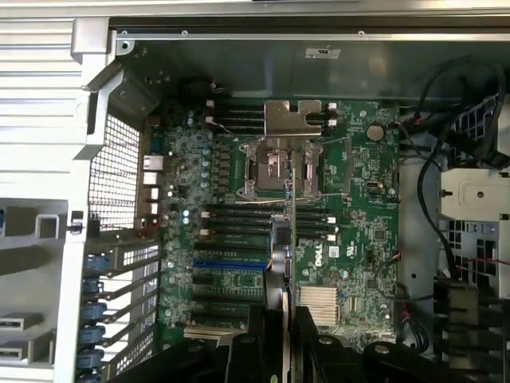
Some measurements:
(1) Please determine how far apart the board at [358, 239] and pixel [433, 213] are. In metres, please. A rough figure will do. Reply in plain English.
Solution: Somewhere around 0.09 meters.
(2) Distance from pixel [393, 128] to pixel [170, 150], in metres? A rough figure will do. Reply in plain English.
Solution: Around 0.28 meters, point to point.
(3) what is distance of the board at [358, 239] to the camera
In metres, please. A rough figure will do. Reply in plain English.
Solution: Somewhere near 0.37 meters.
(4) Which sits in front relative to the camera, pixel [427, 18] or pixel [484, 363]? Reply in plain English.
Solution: Pixel [427, 18] is the nearer one.
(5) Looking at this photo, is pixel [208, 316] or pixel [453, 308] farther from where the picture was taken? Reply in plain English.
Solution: It's pixel [208, 316].
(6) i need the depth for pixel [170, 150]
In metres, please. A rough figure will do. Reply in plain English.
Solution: I'd estimate 0.39 meters.
